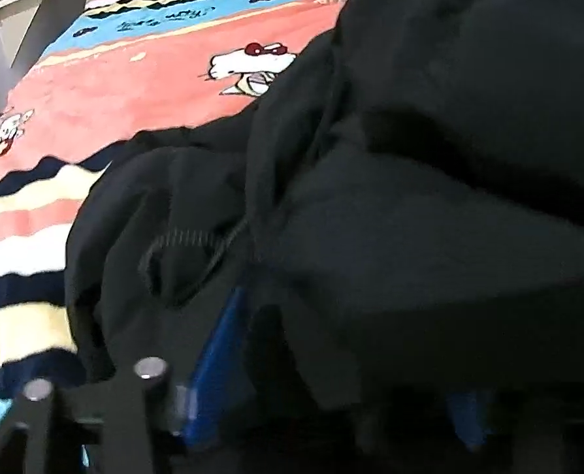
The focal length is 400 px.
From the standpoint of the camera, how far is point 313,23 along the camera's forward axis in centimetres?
69.5

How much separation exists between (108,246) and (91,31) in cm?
101.0

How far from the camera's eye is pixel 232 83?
0.507 m

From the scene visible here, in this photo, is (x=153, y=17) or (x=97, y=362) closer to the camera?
(x=97, y=362)

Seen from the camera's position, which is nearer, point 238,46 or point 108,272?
point 108,272

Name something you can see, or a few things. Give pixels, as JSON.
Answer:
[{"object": "bulky black padded jacket", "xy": [537, 111]}]

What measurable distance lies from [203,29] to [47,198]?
563 millimetres

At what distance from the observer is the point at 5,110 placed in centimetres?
59.5

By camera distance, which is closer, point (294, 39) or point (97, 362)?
point (97, 362)

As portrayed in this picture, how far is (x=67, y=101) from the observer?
20.96 inches

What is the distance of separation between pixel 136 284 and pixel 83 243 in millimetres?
50

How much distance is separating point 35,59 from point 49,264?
3.912ft

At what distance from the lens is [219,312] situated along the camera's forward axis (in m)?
0.103

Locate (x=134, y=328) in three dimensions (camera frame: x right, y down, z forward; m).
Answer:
(-0.073, 0.044, 0.174)

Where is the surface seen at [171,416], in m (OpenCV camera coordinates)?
(-0.024, 0.036, 0.072)

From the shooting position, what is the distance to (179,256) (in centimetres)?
17.1

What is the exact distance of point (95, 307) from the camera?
7.73 inches

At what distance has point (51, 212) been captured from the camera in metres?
0.335
